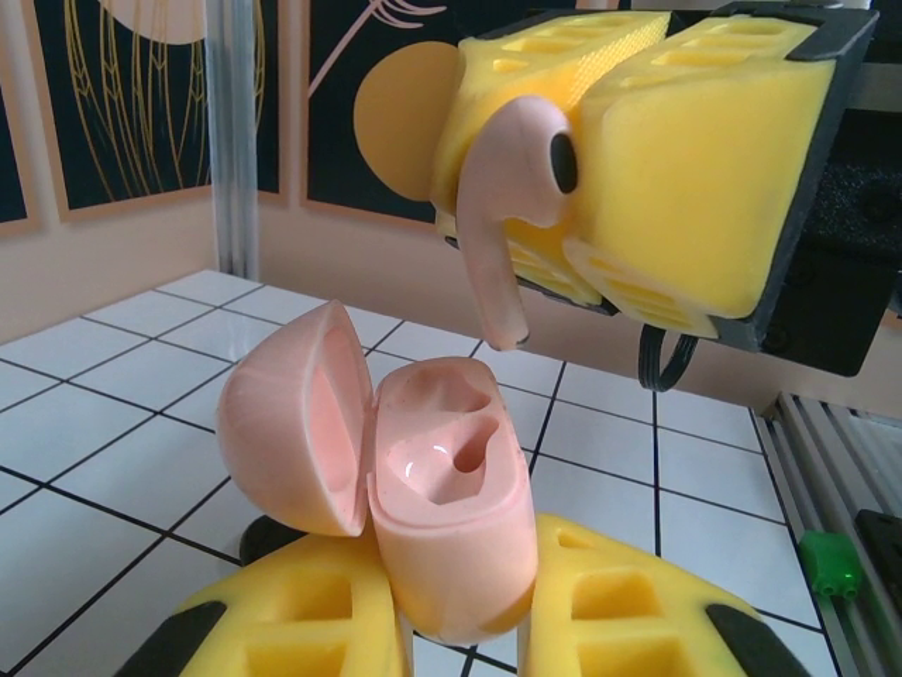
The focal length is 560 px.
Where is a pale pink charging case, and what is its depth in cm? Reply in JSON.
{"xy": [307, 444], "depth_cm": 6.2}
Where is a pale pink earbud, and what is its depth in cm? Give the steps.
Position in the image: (517, 172)
Endpoints: (477, 306), (543, 99)
Size in the image = √((543 − 477)² + (306 − 99)²) = 217 px
True size ≈ 2.7 cm
Depth = focal length × true size ÷ size in the image = 560 × 2.7 ÷ 217 = 7.0 cm
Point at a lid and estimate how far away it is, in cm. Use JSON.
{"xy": [296, 402], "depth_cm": 6.4}
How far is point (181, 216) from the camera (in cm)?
70.0
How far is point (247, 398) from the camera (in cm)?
6.7
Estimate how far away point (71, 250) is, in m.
0.565
